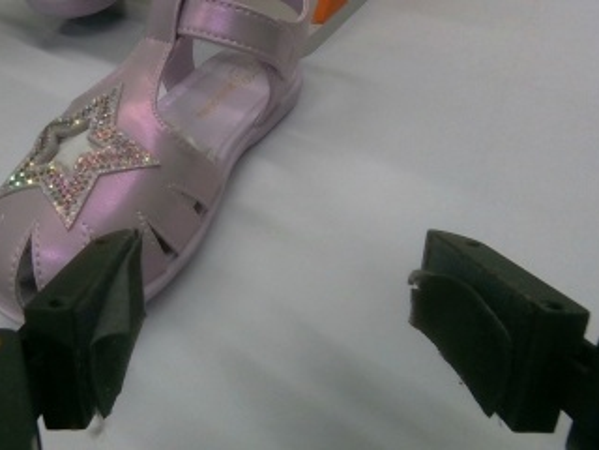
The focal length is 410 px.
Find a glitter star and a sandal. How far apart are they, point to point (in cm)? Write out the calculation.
Glitter star: pixel (115, 154), depth: about 12.4 cm
Sandal: pixel (150, 137), depth: about 12.9 cm
Gap in the image plane: about 1.1 cm
Depth gap = 12.9 - 12.4 = 0.5 cm
Distance = sqrt(gap in the image plane^2 + depth gap^2) = sqrt(1.1^2 + 0.5^2) = 1.2 cm
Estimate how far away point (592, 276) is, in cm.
14.5
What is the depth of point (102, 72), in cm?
24.4
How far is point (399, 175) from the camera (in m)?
0.180
